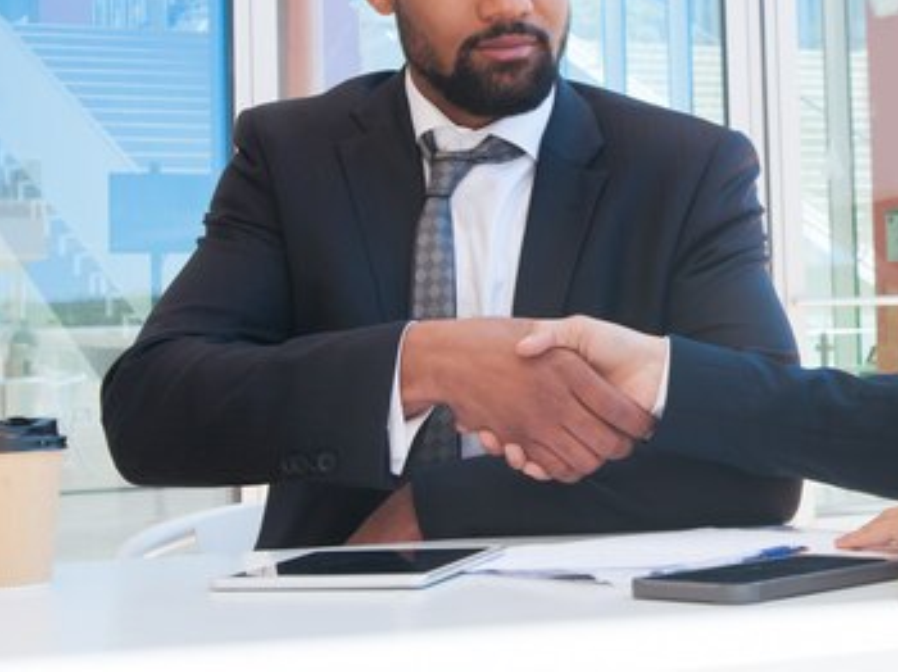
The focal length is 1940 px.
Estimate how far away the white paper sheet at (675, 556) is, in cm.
162.9
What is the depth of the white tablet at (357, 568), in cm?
145.5
